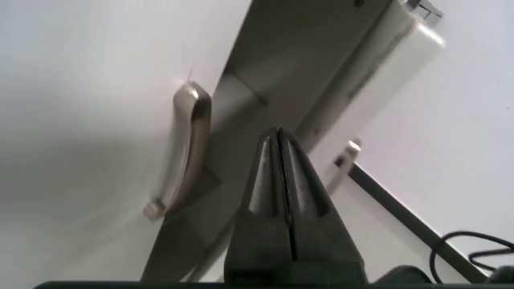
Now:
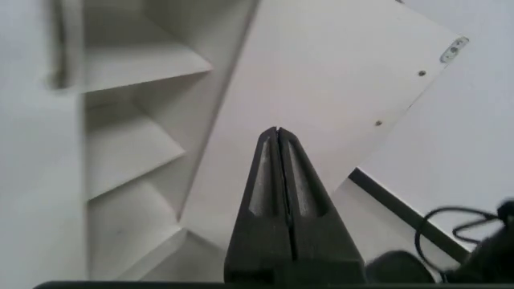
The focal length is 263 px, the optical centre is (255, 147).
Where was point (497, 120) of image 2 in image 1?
out of view
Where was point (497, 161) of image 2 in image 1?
out of view
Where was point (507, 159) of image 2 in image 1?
out of view
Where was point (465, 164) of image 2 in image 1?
[504, 187]
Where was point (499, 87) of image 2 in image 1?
out of view
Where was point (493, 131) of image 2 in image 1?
out of view
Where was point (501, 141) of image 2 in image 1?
out of view
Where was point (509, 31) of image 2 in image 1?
out of view
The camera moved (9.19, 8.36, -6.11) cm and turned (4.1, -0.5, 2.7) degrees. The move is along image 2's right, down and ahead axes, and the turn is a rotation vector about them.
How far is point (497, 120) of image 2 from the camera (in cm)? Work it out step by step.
Same point in image 1: out of view, so can't triangulate
Estimated depth ≈ 73.1 cm
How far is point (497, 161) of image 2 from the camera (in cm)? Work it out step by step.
Same point in image 1: out of view, so can't triangulate
Estimated depth ≈ 76.4 cm
